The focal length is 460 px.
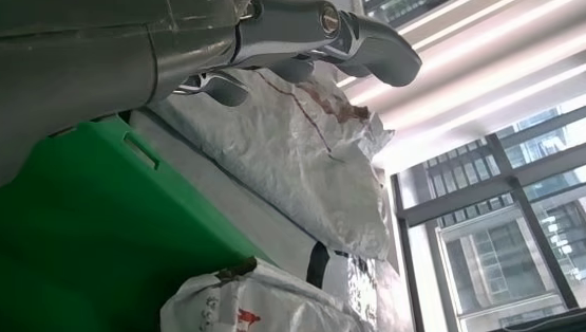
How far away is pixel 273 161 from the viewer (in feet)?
1.298

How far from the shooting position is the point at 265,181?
39.4cm

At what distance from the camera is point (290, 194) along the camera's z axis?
40.3 cm

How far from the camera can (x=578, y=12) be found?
3.488m

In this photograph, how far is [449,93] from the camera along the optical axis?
3819 mm

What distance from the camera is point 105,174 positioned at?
0.204 m

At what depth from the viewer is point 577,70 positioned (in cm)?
352.4
